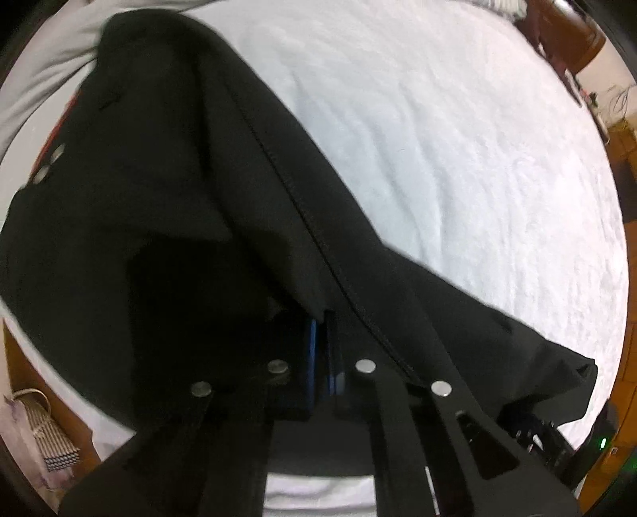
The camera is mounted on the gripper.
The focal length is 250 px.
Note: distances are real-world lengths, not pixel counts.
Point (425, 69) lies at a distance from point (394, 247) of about 27.0 centimetres.
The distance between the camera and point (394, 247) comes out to 18.4 centimetres.
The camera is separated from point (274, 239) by 13.8 centimetres.
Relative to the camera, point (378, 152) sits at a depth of 19.5 centimetres.
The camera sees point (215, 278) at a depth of 13.2 centimetres.
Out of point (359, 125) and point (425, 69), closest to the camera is point (359, 125).
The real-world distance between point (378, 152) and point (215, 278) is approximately 16.5 centimetres.
